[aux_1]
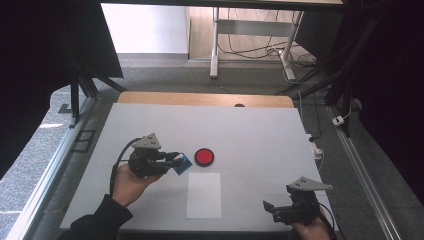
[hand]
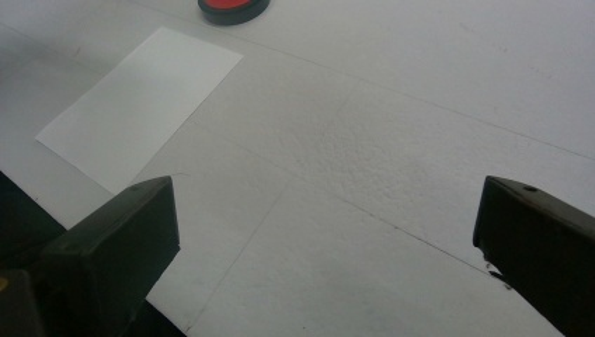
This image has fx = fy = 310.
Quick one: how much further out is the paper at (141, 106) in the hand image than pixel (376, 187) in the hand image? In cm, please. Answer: Approximately 6.1 cm
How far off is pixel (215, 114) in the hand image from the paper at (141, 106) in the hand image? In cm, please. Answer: Approximately 6.7 cm
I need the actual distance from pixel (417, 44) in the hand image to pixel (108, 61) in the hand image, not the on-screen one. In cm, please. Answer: Approximately 27.1 cm
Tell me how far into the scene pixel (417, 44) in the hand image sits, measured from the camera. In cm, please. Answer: Approximately 23.8 cm
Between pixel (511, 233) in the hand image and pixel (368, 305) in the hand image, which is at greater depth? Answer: Pixel (368, 305) in the hand image
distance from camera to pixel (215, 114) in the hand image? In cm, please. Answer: Approximately 23.1 cm
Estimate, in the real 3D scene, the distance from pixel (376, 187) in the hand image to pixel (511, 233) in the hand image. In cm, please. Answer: Approximately 10.7 cm
